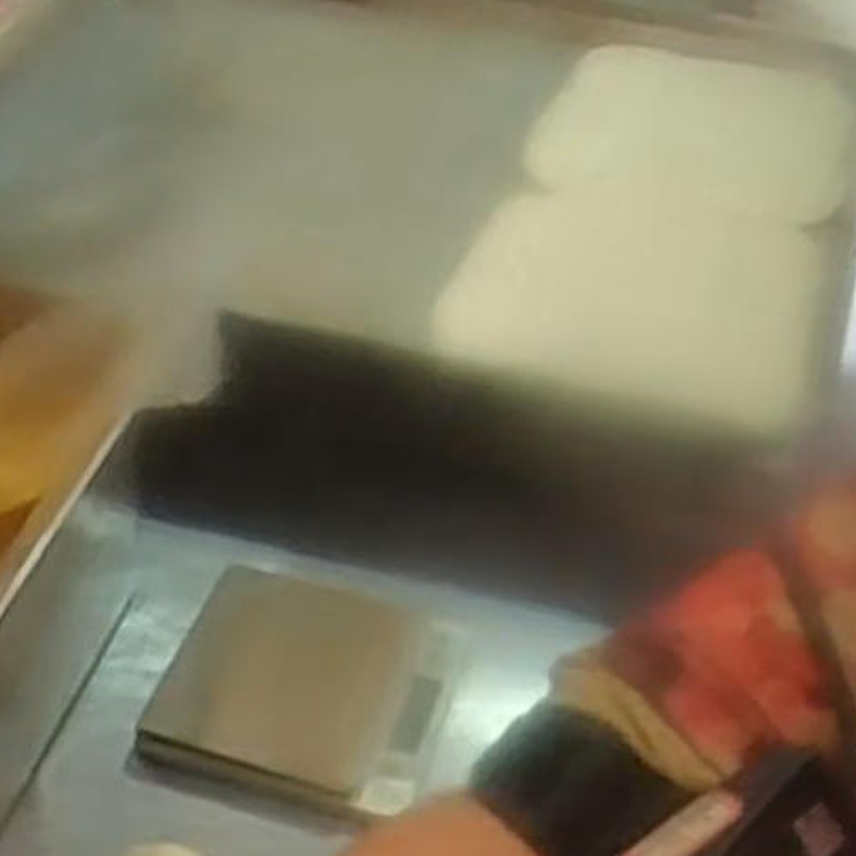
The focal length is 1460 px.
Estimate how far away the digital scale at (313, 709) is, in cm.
65.6
